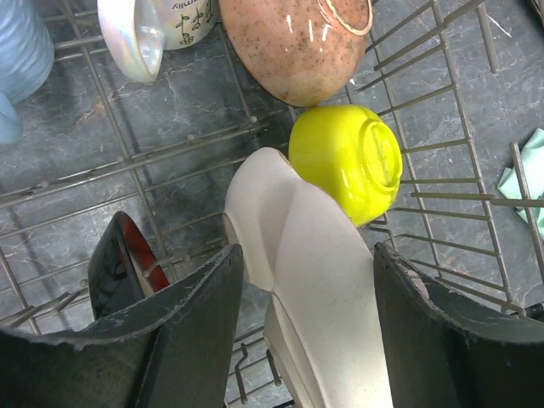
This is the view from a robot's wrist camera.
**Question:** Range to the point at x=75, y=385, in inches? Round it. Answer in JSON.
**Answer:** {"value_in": 2}

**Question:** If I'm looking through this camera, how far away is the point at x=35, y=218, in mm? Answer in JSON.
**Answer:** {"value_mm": 333}

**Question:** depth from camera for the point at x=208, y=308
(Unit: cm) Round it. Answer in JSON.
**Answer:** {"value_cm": 10}

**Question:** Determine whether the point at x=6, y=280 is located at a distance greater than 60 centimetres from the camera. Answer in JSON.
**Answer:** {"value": false}

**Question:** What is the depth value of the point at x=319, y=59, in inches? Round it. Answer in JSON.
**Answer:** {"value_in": 10}

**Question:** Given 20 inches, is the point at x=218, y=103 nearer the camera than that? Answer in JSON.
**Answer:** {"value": true}

